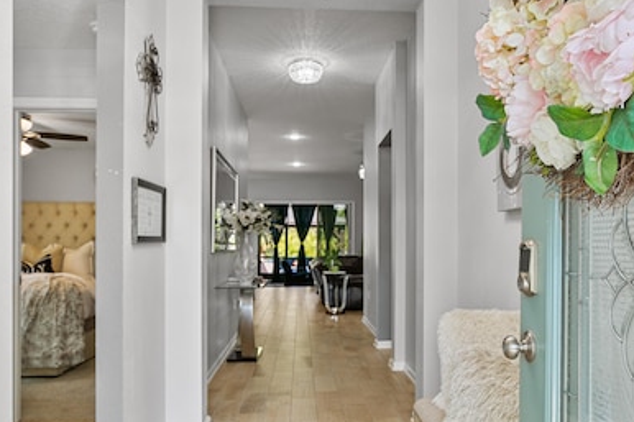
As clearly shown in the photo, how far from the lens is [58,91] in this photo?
3926mm

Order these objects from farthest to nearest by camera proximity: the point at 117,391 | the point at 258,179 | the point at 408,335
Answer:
the point at 258,179
the point at 408,335
the point at 117,391

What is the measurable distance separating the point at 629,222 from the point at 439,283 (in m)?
2.28

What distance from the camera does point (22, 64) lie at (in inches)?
153

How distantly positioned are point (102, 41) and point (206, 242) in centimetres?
127

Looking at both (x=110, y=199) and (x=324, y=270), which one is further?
(x=324, y=270)

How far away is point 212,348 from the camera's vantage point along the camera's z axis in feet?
15.1

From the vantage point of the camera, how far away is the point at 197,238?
3117mm

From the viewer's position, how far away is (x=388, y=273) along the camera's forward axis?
5.94m

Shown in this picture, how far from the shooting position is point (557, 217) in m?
1.10

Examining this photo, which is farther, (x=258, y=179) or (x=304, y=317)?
(x=258, y=179)

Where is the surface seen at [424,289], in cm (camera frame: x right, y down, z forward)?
(62, 46, 314)

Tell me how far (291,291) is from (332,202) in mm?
2315

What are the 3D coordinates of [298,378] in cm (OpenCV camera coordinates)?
(-15, 136, 442)

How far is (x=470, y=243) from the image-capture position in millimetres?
2889

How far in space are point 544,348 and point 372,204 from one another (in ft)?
18.9

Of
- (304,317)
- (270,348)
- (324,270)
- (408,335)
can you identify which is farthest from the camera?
(324,270)

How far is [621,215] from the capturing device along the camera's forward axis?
36.4 inches

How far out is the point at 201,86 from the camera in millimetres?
3179

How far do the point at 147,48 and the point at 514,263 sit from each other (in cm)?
201

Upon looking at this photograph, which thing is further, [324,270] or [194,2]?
[324,270]

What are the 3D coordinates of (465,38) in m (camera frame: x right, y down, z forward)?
(0.82, -0.95, 3.02)

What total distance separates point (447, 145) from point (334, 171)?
9040 mm
